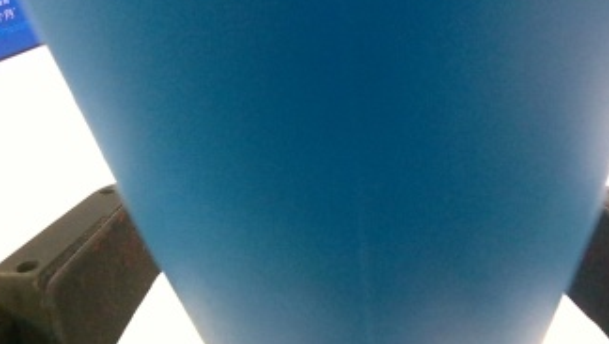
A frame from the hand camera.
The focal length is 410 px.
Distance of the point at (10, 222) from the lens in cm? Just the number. 18.1
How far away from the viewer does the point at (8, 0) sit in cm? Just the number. 31.4
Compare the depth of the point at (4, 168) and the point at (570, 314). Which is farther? point at (4, 168)
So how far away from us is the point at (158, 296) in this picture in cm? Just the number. 14.1
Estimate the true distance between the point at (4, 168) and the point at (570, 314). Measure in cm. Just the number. 25.5
